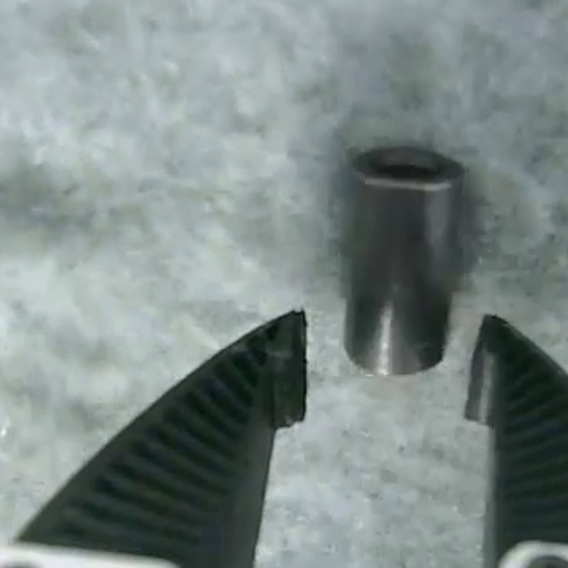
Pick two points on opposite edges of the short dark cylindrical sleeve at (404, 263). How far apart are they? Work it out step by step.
Actual size ≈ 3.7 cm
Opposite edges: (402, 374), (408, 148)
Size in pixels = sqrt((408 - 402)^2 + (374 - 148)^2) = 226 px
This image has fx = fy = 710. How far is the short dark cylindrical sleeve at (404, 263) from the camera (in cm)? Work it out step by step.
Distance from the camera = focal length * actual size / size in pixels = 710 * 3.7 / 226 = 11.6 cm
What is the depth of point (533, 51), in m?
0.112
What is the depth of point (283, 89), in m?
0.117
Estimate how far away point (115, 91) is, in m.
0.118
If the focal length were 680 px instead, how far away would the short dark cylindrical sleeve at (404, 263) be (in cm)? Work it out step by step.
Distance from the camera = focal length * actual size / size in pixels = 680 * 3.7 / 226 = 11.1 cm
